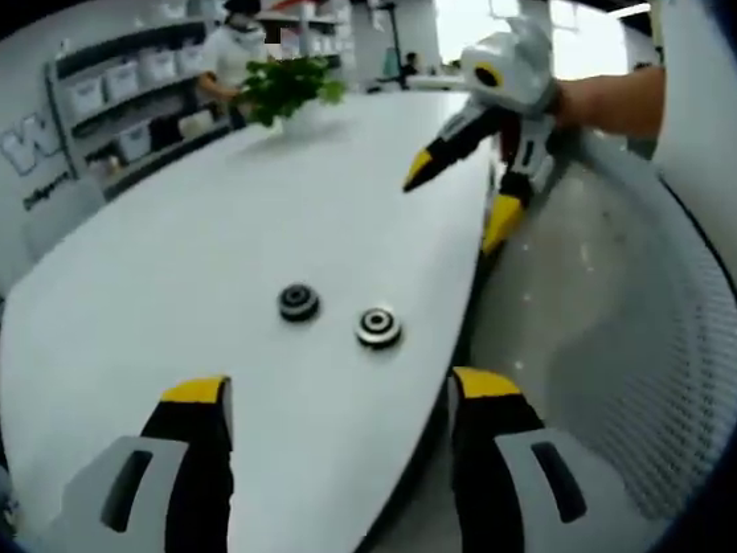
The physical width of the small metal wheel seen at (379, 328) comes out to 0.040 metres.
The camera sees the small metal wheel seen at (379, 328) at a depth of 0.239 metres.
